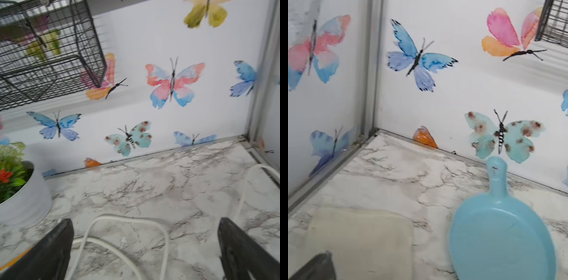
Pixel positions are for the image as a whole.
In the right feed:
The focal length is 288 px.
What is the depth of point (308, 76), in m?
0.438
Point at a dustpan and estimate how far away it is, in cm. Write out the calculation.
Pixel: (500, 253)
Edges: (452, 218), (548, 229)
Apparent size = √((548 - 452)² + (229 - 218)²) = 97 px
Physical size ≈ 13.6 cm
Depth = focal length · physical size / apparent size = 288 · 13.6 / 97 = 40.4 cm
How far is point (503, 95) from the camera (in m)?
0.529
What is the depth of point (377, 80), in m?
0.575
